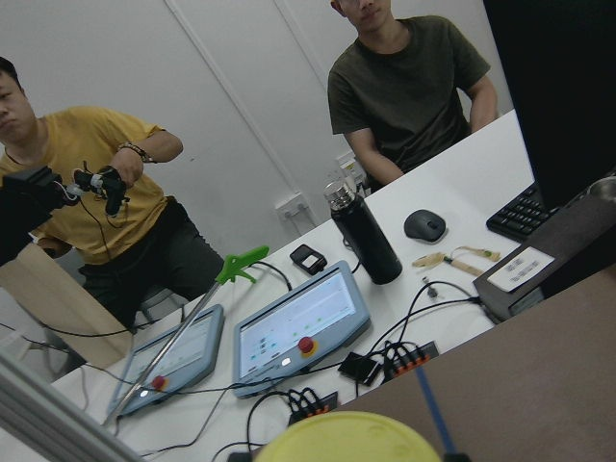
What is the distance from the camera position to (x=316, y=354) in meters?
0.794

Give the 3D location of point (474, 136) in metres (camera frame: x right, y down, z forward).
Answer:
(0.427, -0.242, 1.152)

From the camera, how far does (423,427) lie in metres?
0.496

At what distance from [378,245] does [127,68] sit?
179.3 centimetres

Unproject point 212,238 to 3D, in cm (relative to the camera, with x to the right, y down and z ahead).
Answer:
(-55.7, 5.0, 256.0)

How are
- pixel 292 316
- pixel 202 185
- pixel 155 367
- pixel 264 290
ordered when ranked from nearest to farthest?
pixel 292 316
pixel 155 367
pixel 264 290
pixel 202 185

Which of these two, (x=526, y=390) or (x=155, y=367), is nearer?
(x=526, y=390)

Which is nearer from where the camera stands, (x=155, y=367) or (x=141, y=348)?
(x=155, y=367)

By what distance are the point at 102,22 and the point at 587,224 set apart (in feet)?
7.009

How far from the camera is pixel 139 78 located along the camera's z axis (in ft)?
7.021

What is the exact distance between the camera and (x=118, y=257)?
61.51 inches

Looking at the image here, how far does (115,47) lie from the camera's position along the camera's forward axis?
2.069 m

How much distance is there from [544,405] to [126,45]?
2.211 m

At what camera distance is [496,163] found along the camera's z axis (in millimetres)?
1007

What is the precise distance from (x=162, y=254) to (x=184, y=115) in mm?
968

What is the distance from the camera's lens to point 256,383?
0.813 meters

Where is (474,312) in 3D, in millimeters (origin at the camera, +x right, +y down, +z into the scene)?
(268, 134, 719)

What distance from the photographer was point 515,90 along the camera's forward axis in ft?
1.674

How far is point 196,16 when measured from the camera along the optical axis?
6.748 ft

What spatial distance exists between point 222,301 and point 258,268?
0.434 feet

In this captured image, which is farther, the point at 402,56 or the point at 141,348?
the point at 402,56

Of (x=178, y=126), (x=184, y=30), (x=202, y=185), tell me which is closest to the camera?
(x=184, y=30)

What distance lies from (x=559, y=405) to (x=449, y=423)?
11.1cm
